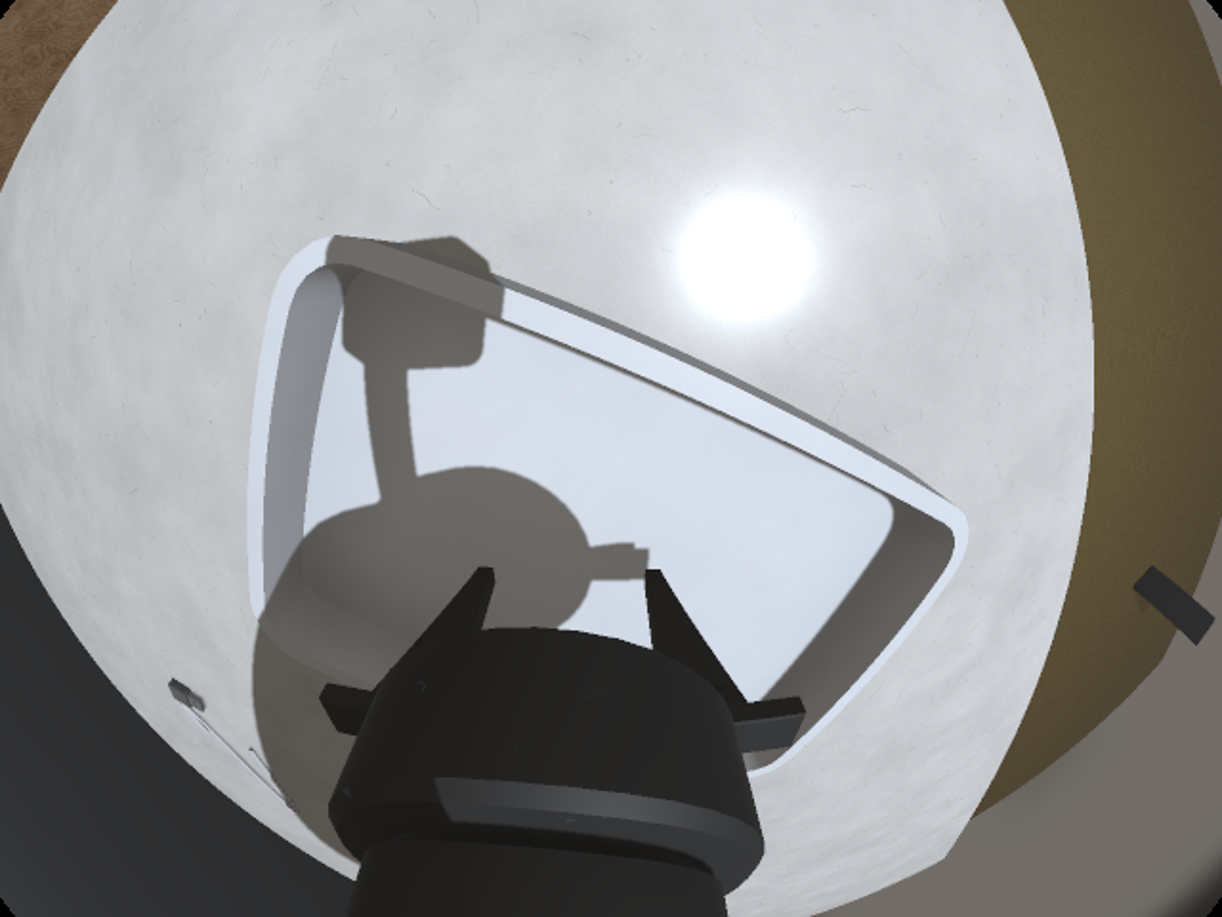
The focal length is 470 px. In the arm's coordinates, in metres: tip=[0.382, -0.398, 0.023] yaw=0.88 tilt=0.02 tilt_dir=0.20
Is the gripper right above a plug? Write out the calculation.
Plug: at (186, 696)
Going straight down, the gripper lands at: (571, 546)
Gap right in the image ~ -0.282 m
Gap up in the image ~ -0.146 m
Image right, in the arm's axes = (cos(yaw), sin(yaw)) = (cos(0.88), sin(0.88)) = (0.637, 0.771)
Image up, in the arm's axes = (-sin(yaw), cos(yaw)) = (-0.771, 0.637)
Move = gap right * image right + gap up * image up = -0.282 * (0.637, 0.771) + (-0.146) * (-0.771, 0.637) = (-0.067, -0.310) m
Goal = tip + move = (0.382, -0.398) + (-0.067, -0.310) = (0.315, -0.708) m
Length of the move = sqrt((-0.067)**2 + (-0.310)**2) = 0.317 m
Lined up (within 0.02 m)? 0.317 >= 0.02, so no
